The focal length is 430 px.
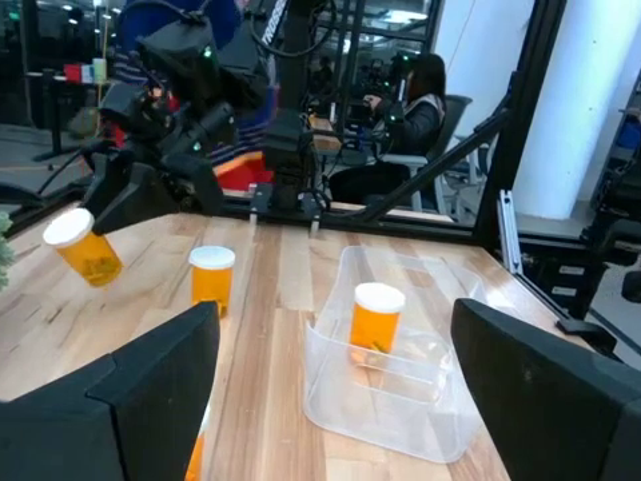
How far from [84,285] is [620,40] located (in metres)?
3.935

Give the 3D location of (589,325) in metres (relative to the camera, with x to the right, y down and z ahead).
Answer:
(0.335, 0.106, 0.548)

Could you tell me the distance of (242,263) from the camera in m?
0.599

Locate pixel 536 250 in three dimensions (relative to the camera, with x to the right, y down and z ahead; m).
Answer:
(0.401, 0.019, 0.821)

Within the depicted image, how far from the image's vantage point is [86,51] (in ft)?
11.479

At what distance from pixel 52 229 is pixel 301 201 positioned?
0.462 metres

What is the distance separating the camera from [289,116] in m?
0.686

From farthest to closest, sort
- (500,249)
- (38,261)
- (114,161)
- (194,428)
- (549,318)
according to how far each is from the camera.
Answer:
(500,249) > (549,318) > (38,261) > (114,161) > (194,428)

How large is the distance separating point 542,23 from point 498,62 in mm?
3097

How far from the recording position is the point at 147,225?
0.687m

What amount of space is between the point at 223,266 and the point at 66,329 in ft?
0.527

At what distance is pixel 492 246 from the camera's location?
31.47 inches

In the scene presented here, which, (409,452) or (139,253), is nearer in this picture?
(409,452)

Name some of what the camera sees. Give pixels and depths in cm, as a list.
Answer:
- held bottle (84, 250): 38.6 cm

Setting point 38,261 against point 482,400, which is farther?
point 38,261

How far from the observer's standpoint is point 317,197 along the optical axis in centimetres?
79.6

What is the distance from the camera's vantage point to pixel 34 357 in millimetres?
359

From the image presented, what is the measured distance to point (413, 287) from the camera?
59.9cm
